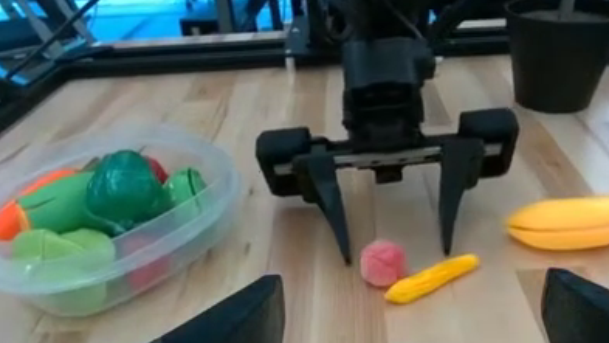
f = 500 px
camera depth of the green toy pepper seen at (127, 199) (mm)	311
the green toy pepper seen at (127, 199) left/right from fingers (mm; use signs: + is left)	+158
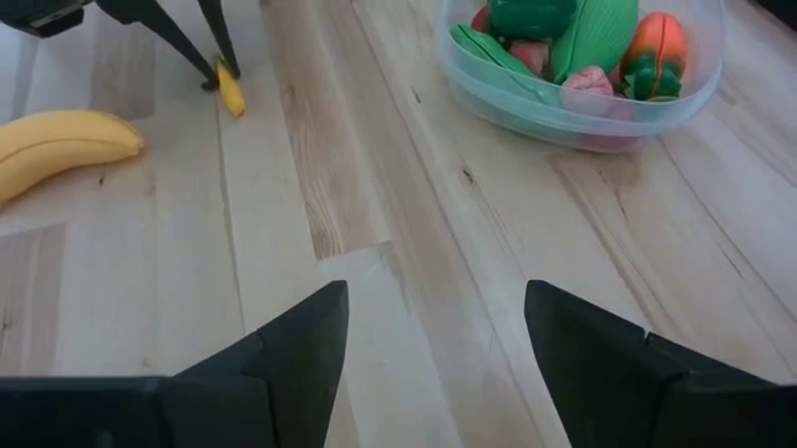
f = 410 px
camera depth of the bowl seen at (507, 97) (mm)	236
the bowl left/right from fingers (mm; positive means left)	-52
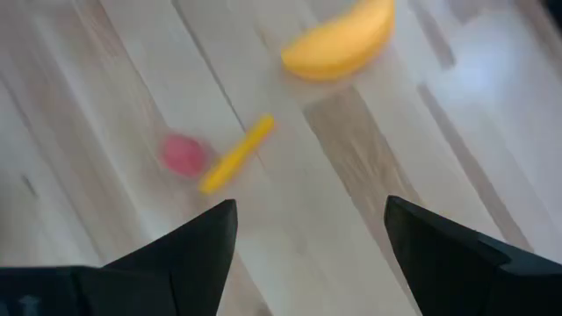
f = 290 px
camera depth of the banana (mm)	184
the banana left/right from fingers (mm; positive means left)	-24
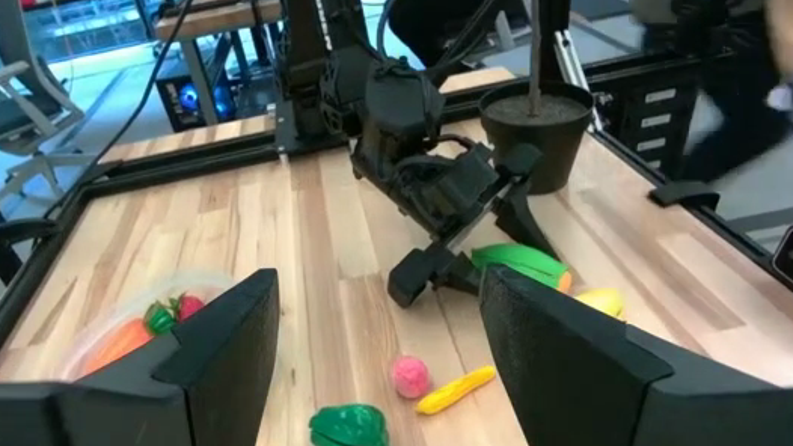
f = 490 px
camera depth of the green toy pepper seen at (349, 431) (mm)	318
